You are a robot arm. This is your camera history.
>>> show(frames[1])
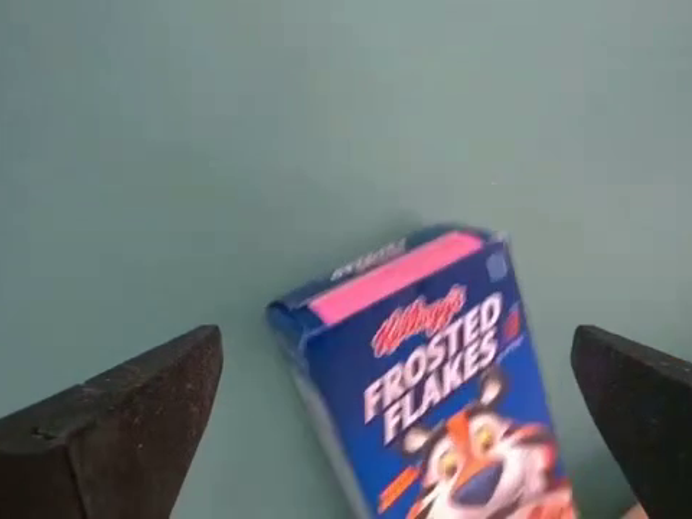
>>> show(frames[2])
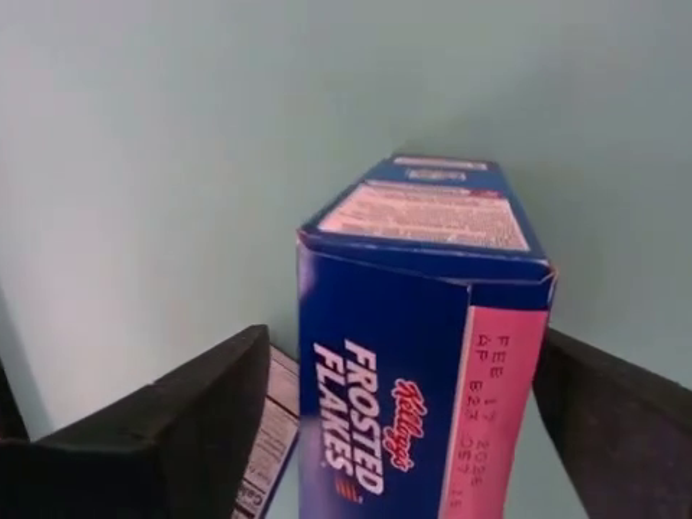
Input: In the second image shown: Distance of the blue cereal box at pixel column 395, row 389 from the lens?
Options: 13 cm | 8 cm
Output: 8 cm
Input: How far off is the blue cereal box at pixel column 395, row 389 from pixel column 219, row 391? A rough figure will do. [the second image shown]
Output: 3 cm
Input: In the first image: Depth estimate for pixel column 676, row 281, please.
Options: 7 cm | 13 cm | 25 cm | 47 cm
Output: 25 cm
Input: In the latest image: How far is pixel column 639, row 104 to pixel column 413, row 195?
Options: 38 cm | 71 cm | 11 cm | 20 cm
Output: 11 cm
